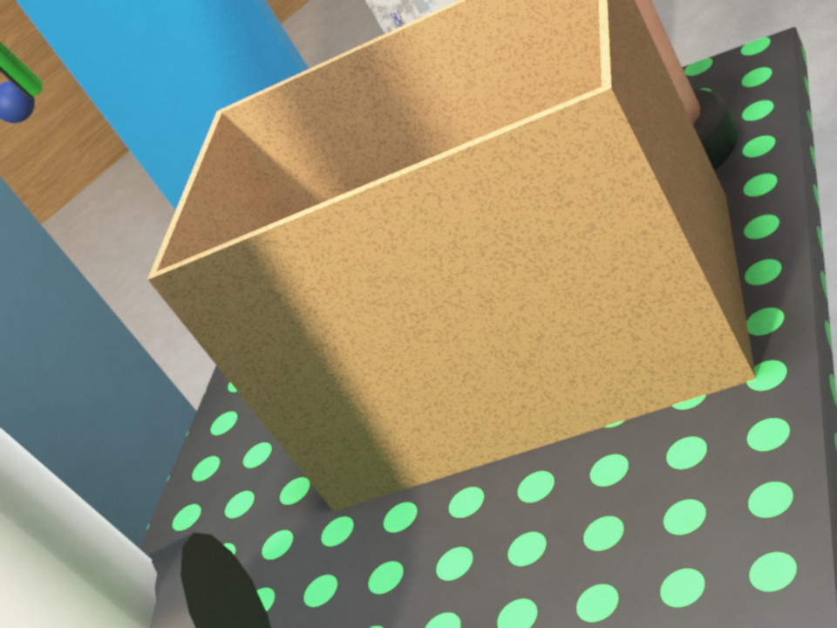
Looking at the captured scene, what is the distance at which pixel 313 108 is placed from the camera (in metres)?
0.93

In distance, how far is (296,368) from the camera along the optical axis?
2.690 ft

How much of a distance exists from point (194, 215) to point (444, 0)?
1.82 meters

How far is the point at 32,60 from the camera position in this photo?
423.1cm

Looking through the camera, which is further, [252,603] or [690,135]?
[690,135]

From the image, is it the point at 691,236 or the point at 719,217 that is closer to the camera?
the point at 691,236

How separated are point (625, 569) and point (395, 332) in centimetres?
19.5

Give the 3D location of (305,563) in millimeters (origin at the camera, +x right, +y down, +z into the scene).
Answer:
(-75, 167, 873)

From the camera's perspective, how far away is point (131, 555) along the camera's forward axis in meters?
0.67

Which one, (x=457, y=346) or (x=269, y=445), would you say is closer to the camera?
(x=457, y=346)

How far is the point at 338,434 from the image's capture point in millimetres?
853

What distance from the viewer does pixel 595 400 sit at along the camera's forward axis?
2.671 ft

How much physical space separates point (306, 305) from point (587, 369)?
175mm

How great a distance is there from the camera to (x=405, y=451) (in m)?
0.86

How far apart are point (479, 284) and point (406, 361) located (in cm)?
7.6

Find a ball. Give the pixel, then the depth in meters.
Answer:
(14, 104), 0.879 meters

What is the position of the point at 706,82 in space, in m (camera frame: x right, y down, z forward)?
(0.237, -0.191, 1.077)

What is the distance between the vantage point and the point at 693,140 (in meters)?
0.89
